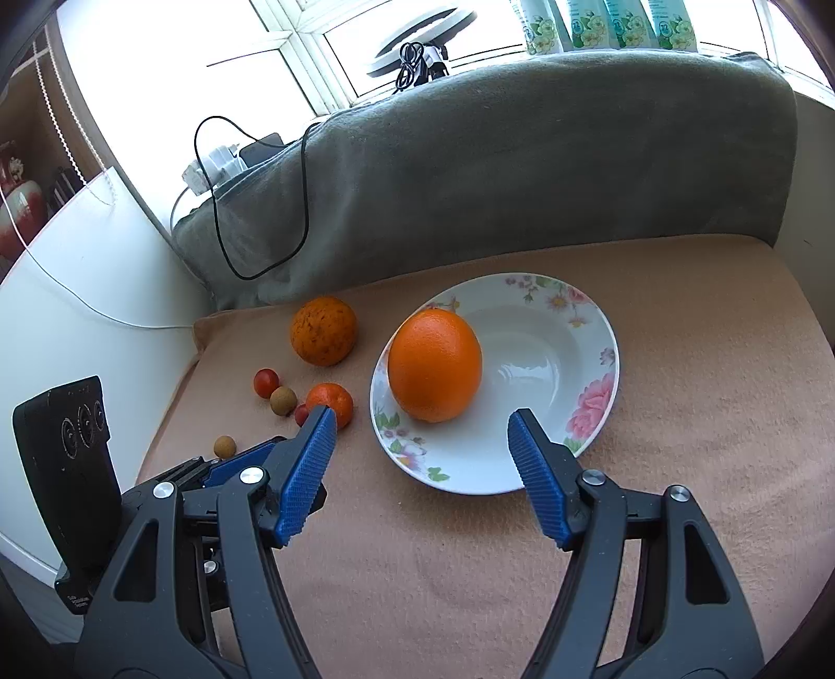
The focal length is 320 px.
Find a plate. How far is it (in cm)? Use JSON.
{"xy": [549, 347], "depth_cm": 22.6}
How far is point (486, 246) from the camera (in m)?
0.302
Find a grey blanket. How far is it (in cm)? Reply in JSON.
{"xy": [575, 147], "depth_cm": 20.1}
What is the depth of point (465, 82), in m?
0.189
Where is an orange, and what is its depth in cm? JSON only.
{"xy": [436, 352], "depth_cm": 20.2}
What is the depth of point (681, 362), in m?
0.173
